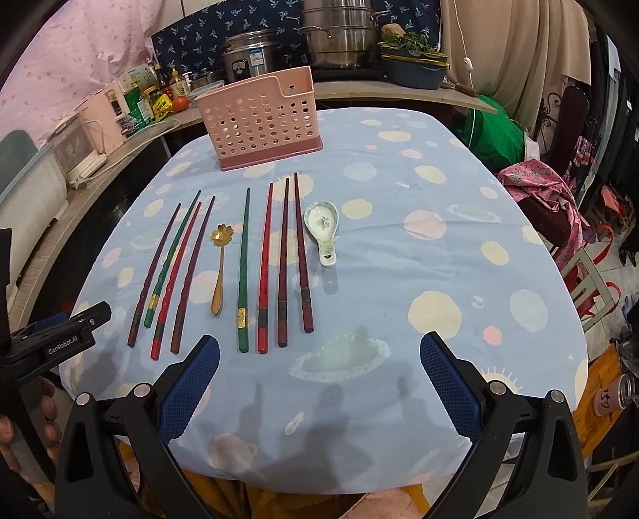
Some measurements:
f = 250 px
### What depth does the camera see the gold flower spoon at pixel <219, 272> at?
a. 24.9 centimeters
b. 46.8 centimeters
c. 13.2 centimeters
a. 24.9 centimeters

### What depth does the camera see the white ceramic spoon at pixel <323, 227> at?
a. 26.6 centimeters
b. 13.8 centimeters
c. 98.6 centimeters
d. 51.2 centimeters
a. 26.6 centimeters

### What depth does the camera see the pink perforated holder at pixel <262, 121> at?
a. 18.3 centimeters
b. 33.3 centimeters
b. 33.3 centimeters

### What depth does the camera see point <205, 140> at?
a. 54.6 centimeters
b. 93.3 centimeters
a. 54.6 centimeters

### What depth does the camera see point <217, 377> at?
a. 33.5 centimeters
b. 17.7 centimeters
b. 17.7 centimeters

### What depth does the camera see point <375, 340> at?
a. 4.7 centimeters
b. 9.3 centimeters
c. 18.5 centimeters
c. 18.5 centimeters

